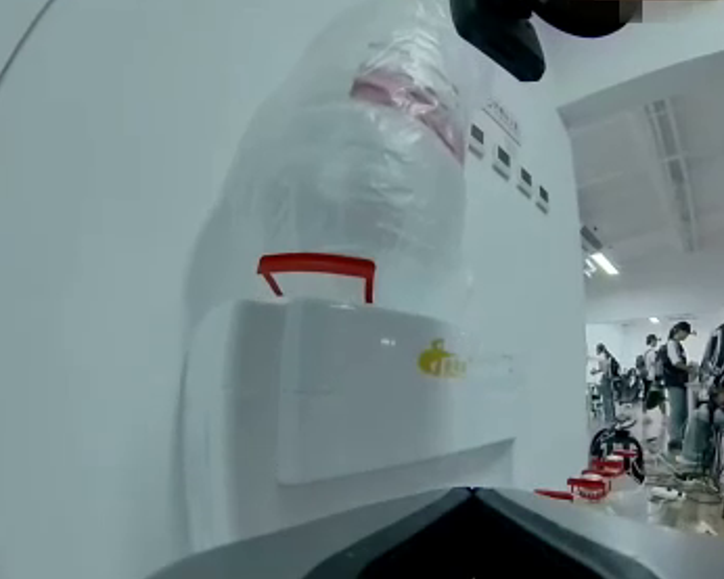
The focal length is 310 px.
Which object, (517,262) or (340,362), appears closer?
(340,362)

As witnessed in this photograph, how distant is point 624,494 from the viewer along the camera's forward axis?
65.1 centimetres

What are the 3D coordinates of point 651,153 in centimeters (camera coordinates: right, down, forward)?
(308.7, -174.4, 248.5)

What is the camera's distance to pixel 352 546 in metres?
0.064

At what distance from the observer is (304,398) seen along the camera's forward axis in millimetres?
189

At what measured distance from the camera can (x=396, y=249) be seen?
0.325 meters

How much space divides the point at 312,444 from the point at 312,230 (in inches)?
7.59

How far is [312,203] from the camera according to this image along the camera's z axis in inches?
12.32

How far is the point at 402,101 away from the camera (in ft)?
1.054

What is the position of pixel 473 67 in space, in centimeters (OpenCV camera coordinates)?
(14.5, -35.1, 42.8)

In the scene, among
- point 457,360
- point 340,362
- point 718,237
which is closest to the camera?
point 340,362

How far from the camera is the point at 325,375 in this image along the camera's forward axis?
0.646ft

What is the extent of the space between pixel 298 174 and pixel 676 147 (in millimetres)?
4195

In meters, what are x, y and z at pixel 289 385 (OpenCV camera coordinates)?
(-0.044, 0.055, 0.188)

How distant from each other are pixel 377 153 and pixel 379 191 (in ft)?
0.125

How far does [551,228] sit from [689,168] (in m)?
3.648

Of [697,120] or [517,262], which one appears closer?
[517,262]

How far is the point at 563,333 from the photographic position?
0.974m

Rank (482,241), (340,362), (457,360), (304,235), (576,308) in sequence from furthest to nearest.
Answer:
(576,308)
(482,241)
(304,235)
(457,360)
(340,362)

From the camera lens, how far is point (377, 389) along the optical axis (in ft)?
0.698

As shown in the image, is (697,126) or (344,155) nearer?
(344,155)

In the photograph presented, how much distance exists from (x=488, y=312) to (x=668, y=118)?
11.225 feet

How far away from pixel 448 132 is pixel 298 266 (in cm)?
23.6
